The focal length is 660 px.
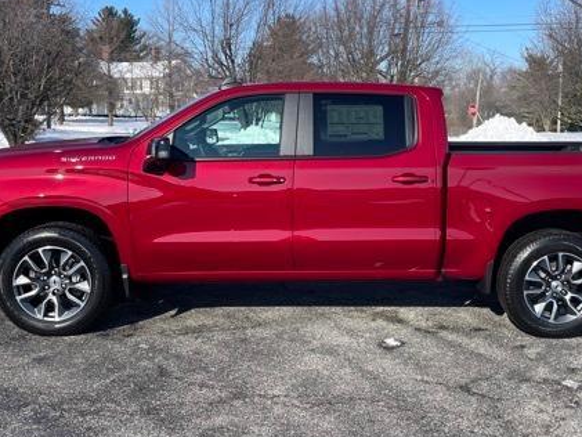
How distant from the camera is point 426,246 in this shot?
474 centimetres

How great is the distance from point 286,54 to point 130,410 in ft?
68.4

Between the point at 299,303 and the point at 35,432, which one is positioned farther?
the point at 299,303

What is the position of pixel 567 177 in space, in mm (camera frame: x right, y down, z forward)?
(1987, -292, 4618)

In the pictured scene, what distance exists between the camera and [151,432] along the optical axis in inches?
140

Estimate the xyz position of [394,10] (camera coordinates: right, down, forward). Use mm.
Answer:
(4094, -8220, 25467)

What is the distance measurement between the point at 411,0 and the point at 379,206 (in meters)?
23.8

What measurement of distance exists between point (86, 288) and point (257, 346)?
132cm

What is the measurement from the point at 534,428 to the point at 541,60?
81.1 ft

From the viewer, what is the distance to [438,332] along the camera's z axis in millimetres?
4952

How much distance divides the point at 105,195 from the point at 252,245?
1.09m

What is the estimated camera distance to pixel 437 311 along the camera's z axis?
545 centimetres

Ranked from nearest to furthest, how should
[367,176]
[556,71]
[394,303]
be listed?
[367,176] < [394,303] < [556,71]

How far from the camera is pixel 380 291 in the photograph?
6025 mm

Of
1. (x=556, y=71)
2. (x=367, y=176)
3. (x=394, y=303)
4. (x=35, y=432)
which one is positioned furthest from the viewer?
(x=556, y=71)

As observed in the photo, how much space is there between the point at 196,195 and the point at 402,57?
2181 cm

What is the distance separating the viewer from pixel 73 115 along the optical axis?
70.1 meters

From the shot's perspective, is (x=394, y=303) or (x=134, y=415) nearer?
(x=134, y=415)

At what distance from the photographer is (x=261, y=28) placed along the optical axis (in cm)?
2389

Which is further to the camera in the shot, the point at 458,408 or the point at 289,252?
the point at 289,252

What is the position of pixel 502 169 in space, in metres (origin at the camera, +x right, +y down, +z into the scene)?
(1.52, -0.35, 4.63)

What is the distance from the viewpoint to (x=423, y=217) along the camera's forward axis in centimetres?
470

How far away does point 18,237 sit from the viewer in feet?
15.9
